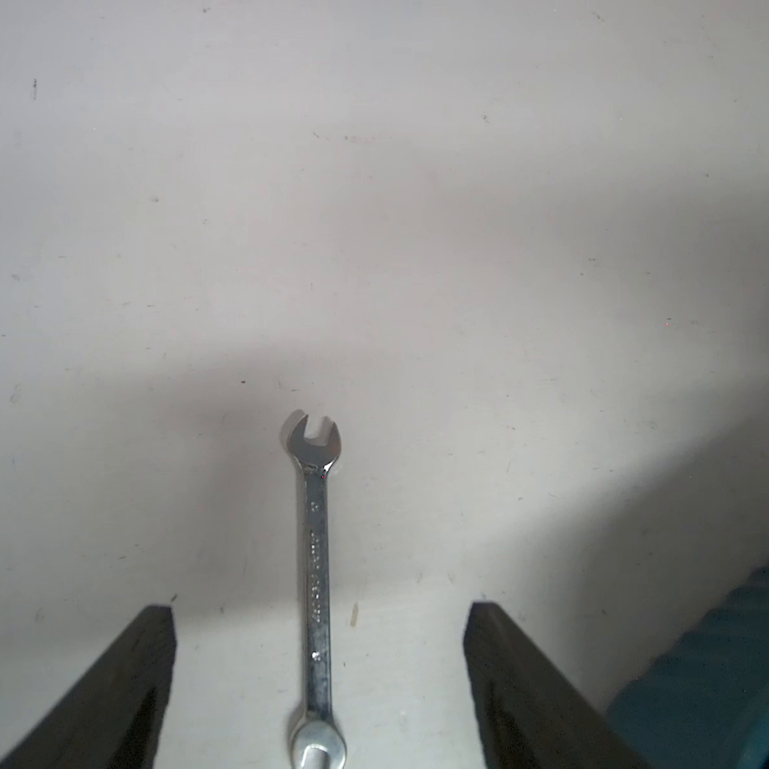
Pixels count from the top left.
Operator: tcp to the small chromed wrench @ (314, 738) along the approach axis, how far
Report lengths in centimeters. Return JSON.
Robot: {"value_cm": 2}
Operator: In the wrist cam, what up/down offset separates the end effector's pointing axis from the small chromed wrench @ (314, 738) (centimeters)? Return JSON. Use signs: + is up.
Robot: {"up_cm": -9}
